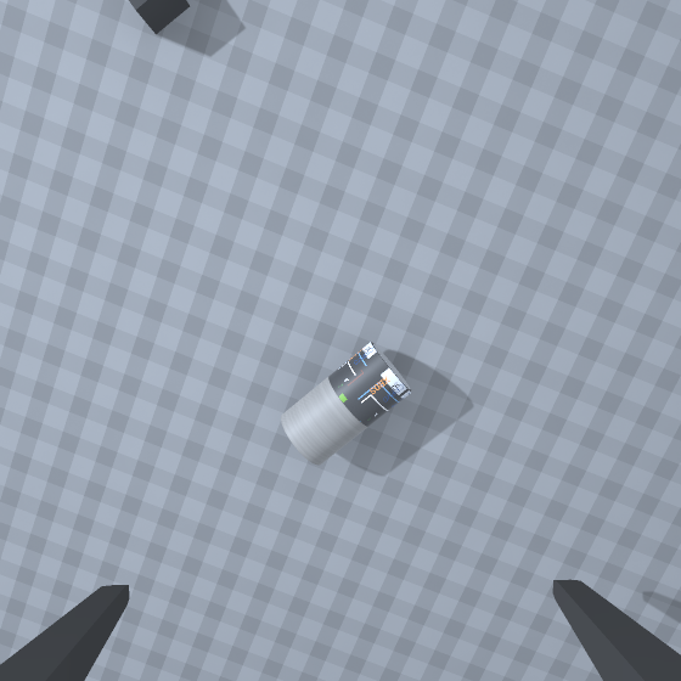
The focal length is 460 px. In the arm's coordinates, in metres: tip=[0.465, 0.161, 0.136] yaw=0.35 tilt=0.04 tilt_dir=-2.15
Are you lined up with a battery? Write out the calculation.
Battery: pixel (344, 404)
Going straight down, the gripper lands at: (348, 421)
Gap right in the image ≈ -0.001 m
Gap up in the image ≈ 0.008 m
Image right, in the arm's axes = (cos(yaw), sin(yaw)) = (cos(0.35), sin(0.35)) = (0.939, 0.343)
Image up, in the arm's axes = (-sin(yaw), cos(yaw)) = (-0.343, 0.939)
Move = gap right × image right + gap up × image up = -0.001 × (0.939, 0.343) + 0.008 × (-0.343, 0.939) = (-0.004, 0.007) m
New position = tip + move = (0.465, 0.161) + (-0.004, 0.007) = (0.461, 0.168) m
Distance to move = √((-0.004)² + 0.007²) = 0.008 m
Lined up (within 0.02 m)? 0.008 < 0.02, so yes
